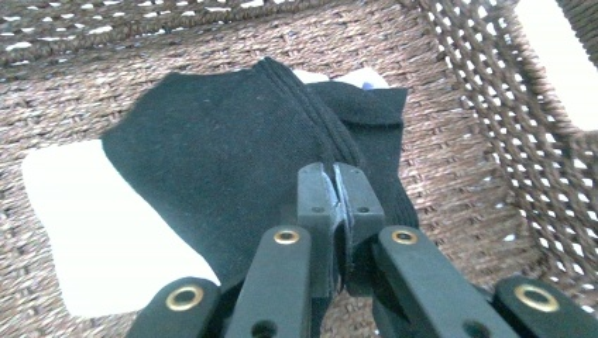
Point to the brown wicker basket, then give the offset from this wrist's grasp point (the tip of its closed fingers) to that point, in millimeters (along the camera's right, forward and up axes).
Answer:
(494, 162), offset (135, 112, 12)

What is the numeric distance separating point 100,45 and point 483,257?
30.2cm

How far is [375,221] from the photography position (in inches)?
3.12

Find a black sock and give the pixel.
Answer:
[233,162]

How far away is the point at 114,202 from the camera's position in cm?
18.0

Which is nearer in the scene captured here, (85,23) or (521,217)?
(85,23)

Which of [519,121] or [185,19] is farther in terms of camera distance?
[185,19]

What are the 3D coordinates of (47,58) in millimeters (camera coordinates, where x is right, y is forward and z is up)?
(-168, 202, 74)

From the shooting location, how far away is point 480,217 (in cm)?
21.8

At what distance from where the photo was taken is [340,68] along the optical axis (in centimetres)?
22.8

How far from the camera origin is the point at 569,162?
17.2cm

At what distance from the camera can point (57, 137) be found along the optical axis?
19.5 centimetres

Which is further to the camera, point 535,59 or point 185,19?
point 185,19

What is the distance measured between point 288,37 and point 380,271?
0.197m

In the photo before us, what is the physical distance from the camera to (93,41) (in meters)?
0.204

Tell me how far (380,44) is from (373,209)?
0.632ft

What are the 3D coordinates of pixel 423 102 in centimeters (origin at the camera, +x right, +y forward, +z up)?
(9.4, 23.1, 5.1)

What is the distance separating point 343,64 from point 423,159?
9.2cm

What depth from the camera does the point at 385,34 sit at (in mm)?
238
